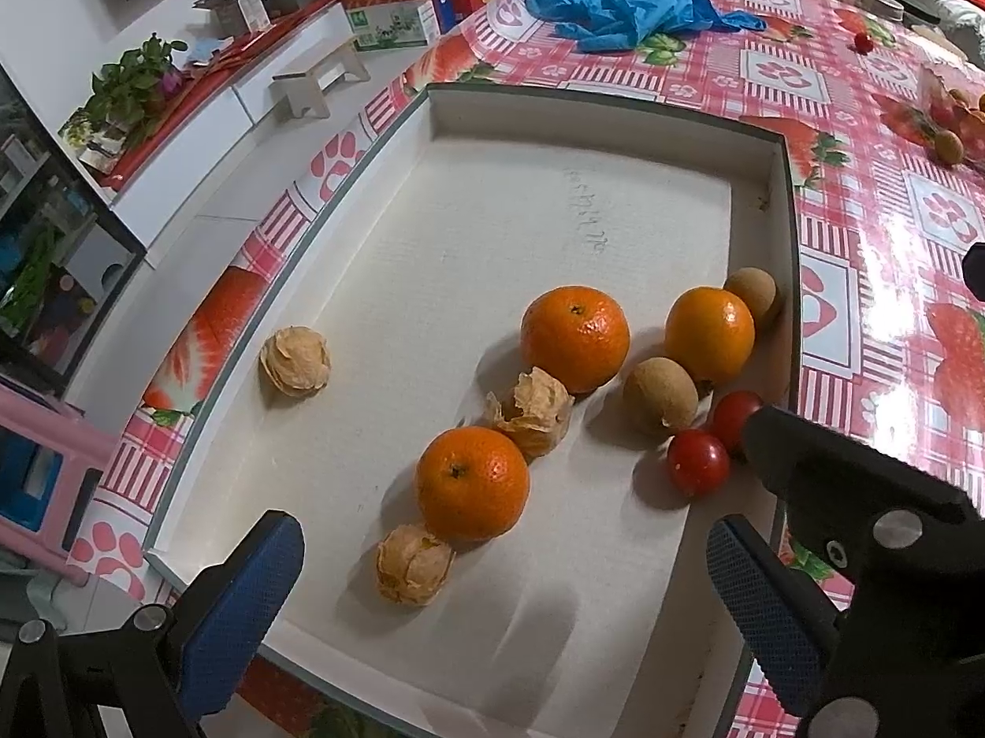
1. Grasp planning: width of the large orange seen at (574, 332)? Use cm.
3.8 centimetres
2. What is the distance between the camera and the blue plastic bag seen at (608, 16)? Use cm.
32.2 centimetres
